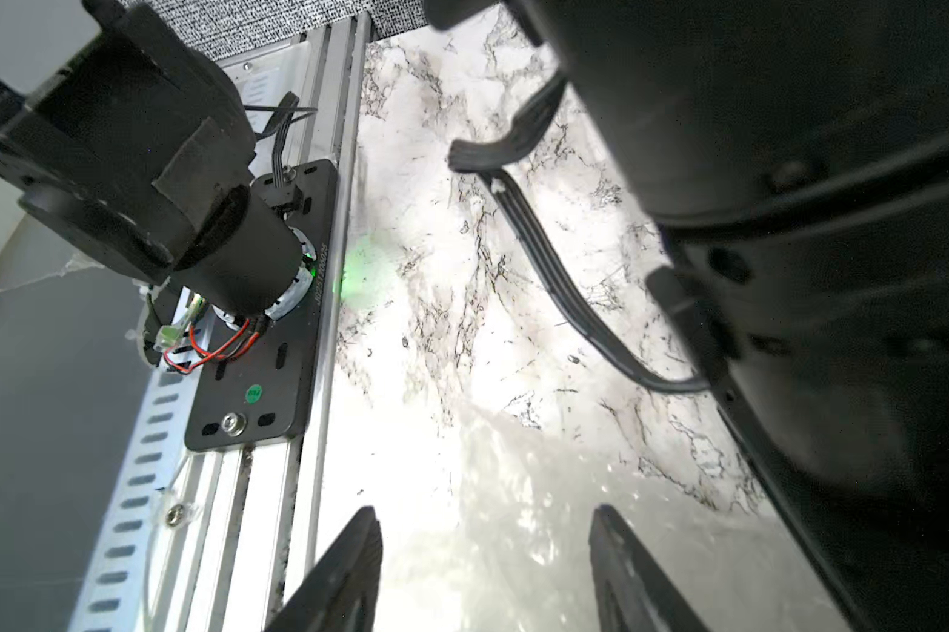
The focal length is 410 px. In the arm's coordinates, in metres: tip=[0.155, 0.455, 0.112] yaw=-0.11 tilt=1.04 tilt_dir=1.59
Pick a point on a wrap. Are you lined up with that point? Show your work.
Wrap: at (523, 554)
Where the gripper would land, going straight down: (535, 556)
Gap right in the picture ≈ -0.005 m
Gap up in the picture ≈ 0.001 m
Picture right, in the arm's axes = (cos(yaw), sin(yaw)) = (cos(-0.11), sin(-0.11)) = (0.994, -0.110)
Picture up, in the arm's axes = (-sin(yaw), cos(yaw)) = (0.110, 0.994)
Move = gap right × picture right + gap up × picture up = -0.005 × (0.994, -0.110) + 0.001 × (0.110, 0.994) = (-0.005, 0.002) m
Goal = tip + move = (0.155, 0.455) + (-0.005, 0.002) = (0.150, 0.457) m
Length of the move = √((-0.005)² + 0.002²) = 0.005 m
Lined up (within 0.02 m)? 0.005 < 0.02, so yes
